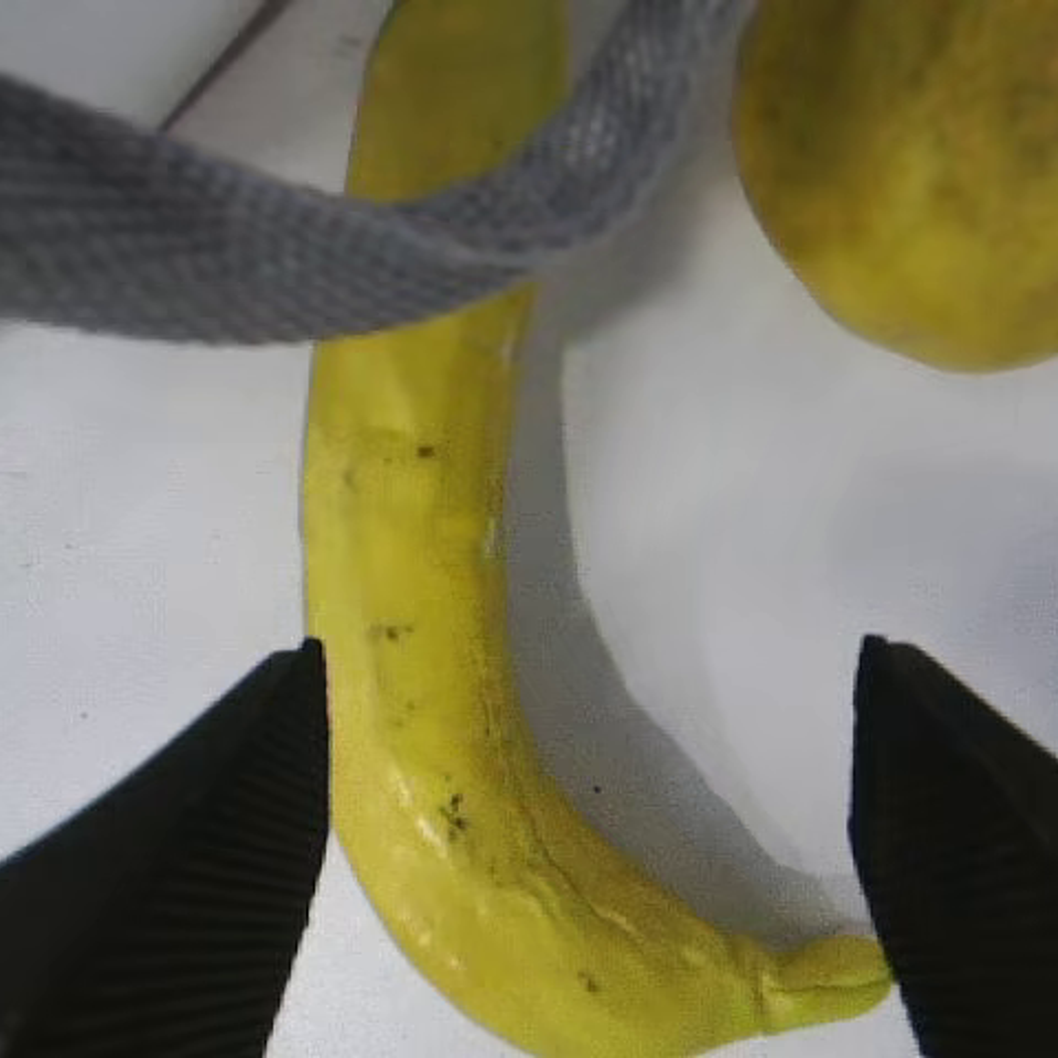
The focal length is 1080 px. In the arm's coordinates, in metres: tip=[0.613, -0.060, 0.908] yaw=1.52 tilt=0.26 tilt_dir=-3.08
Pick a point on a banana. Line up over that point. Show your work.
Banana: pixel (426, 640)
Where the gripper would land: (589, 536)
Error right in the image ≈ -0.028 m
Error up in the image ≈ -0.010 m
Image right, in the arm's axes = (cos(yaw), sin(yaw)) = (cos(1.52), sin(1.52)) = (0.051, 0.999)
Image up, in the arm's axes = (-sin(yaw), cos(yaw)) = (-0.999, 0.051)
Move = error right × image right + error up × image up = -0.028 × (0.051, 0.999) + (-0.010) × (-0.999, 0.051) = (0.009, -0.028) m
Target = tip + move = (0.613, -0.060) + (0.009, -0.028) = (0.622, -0.088) m
Length of the move = √(0.009² + (-0.028)²) = 0.029 m
Already lined up (within 0.02 m)? 0.029 ≥ 0.02, so no
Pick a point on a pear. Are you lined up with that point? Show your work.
Pear: pixel (988, 179)
Where the gripper would land: (589, 536)
Error right in the image ≈ 0.054 m
Error up in the image ≈ 0.062 m
Image right, in the arm's axes = (cos(yaw), sin(yaw)) = (cos(1.52), sin(1.52)) = (0.051, 0.999)
Image up, in the arm's axes = (-sin(yaw), cos(yaw)) = (-0.999, 0.051)
Move = error right × image right + error up × image up = 0.054 × (0.051, 0.999) + 0.062 × (-0.999, 0.051) = (-0.059, 0.057) m
Target = tip + move = (0.613, -0.060) + (-0.059, 0.057) = (0.554, -0.003) m
Length of the move = √((-0.059)² + 0.057²) = 0.082 m
Lined up (within 0.02 m)? 0.082 ≥ 0.02, so no
